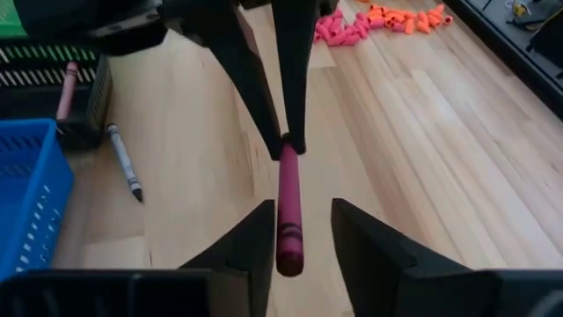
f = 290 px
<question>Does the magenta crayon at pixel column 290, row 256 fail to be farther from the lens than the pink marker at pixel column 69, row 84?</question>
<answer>yes</answer>
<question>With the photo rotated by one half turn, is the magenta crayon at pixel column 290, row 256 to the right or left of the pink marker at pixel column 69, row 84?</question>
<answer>left</answer>
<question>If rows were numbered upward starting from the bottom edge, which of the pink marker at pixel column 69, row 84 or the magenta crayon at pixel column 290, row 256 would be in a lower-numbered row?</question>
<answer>the magenta crayon</answer>
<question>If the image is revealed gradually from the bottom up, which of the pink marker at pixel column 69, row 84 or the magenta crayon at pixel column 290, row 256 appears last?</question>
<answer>the pink marker</answer>
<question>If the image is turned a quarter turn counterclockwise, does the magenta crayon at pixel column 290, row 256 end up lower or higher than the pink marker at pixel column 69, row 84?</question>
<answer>higher</answer>
